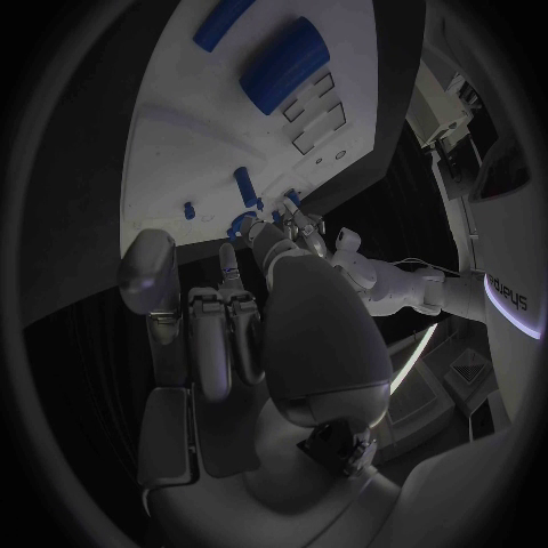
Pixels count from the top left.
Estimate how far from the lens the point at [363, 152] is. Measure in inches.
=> around 10.5 in
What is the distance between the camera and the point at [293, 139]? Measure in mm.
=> around 150 mm
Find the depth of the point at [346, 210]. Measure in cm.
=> around 118.5 cm
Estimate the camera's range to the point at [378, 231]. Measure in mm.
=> around 1149 mm
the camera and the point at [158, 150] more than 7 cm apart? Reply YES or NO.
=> YES
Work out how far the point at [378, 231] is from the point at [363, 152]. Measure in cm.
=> around 116.1 cm
